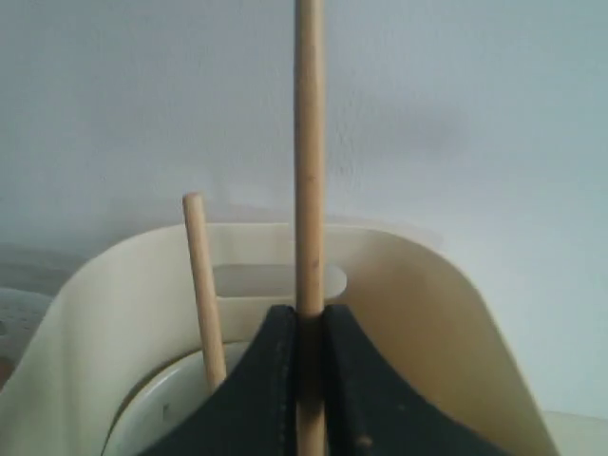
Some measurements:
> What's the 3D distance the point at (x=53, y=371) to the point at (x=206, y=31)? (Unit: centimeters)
Estimated: 14.7 cm.
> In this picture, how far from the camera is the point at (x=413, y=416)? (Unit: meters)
The camera is 0.065 m from the point at (x=413, y=416).
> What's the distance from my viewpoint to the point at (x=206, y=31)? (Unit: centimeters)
Depth: 18.8 cm.
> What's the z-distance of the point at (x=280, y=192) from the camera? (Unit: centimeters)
Its depth is about 23.7 cm.
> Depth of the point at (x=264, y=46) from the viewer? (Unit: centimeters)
18.8 cm.
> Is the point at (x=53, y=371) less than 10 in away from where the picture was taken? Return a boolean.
true
